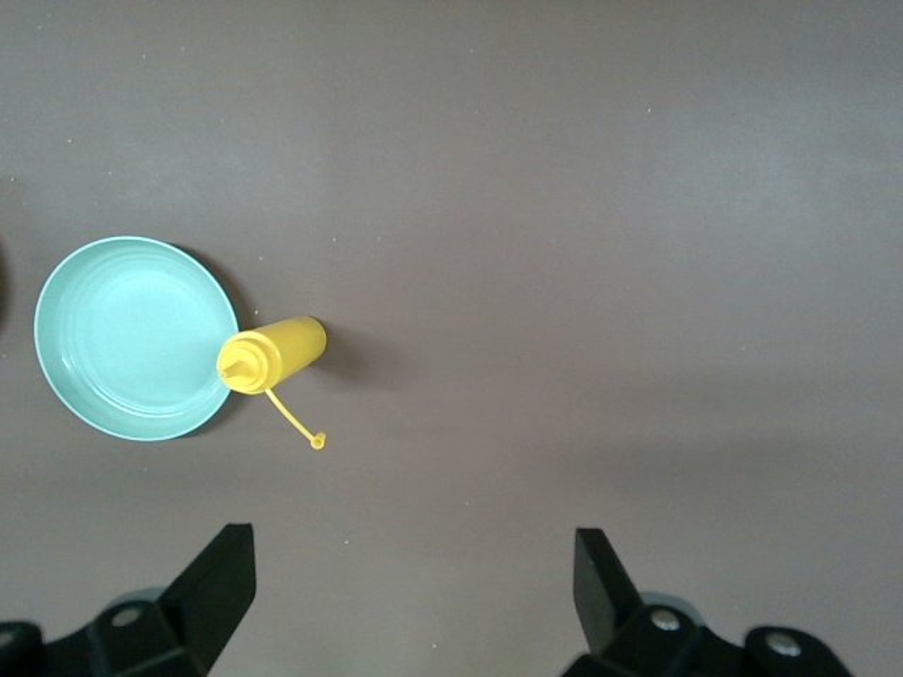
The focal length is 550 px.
Which way is the mustard bottle seen at [274, 354], left or right of the gripper jaws?
Left
Camera distance of the mustard bottle seen at [274, 354]?
40 centimetres
